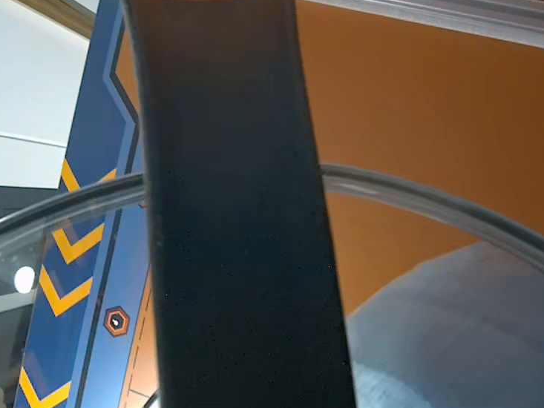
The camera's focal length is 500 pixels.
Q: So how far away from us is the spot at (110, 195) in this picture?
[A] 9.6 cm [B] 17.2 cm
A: [B]
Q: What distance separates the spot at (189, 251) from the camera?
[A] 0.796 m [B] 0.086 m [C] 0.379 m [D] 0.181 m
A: [B]
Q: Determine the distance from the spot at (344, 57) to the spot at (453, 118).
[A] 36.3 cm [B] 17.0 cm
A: [B]
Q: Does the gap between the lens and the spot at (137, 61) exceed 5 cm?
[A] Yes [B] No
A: [A]
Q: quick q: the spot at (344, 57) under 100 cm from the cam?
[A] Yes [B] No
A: [A]
